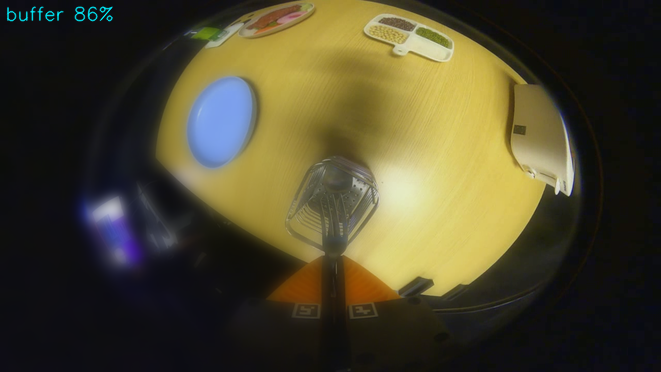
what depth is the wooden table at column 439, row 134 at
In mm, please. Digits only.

203

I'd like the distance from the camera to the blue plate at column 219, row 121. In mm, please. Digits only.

257

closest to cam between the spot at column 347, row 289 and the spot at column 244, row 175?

spot at column 347, row 289

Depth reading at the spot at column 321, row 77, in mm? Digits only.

207

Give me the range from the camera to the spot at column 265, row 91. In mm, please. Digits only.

229

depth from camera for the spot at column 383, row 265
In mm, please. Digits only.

297

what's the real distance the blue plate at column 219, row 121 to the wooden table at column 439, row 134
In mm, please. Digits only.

400

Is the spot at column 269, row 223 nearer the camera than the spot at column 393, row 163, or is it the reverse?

spot at column 393, row 163

